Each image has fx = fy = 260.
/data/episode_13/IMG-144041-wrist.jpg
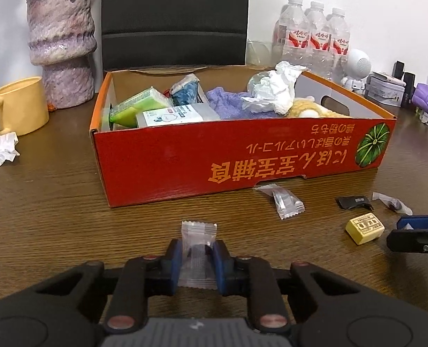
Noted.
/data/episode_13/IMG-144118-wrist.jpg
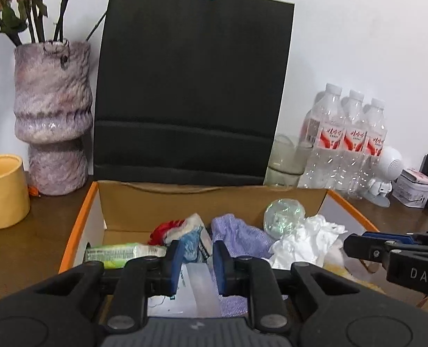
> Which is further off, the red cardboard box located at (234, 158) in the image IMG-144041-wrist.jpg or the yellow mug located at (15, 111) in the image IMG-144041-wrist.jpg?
the yellow mug
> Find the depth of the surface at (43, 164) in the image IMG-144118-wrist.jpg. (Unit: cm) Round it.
34 centimeters
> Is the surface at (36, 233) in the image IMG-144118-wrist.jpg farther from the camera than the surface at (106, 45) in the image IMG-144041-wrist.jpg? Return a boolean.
false
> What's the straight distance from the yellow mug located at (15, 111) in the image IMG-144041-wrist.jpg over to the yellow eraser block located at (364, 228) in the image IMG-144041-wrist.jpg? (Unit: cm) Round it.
46 centimeters
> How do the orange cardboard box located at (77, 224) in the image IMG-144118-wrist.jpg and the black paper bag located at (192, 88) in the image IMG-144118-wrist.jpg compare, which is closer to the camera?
the orange cardboard box
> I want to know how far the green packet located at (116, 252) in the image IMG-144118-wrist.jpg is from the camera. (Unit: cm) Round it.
21 centimeters
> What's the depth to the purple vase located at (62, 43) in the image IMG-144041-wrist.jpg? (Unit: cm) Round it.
35 centimeters
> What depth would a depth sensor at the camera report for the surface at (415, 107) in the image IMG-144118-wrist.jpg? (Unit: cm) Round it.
51 centimeters
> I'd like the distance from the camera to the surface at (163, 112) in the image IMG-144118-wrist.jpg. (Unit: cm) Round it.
34 centimeters
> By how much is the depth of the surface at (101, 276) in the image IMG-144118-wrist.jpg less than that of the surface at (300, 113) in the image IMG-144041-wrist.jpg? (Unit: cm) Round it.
19 centimeters
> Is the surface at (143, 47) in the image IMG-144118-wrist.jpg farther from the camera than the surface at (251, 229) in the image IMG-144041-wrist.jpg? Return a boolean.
true
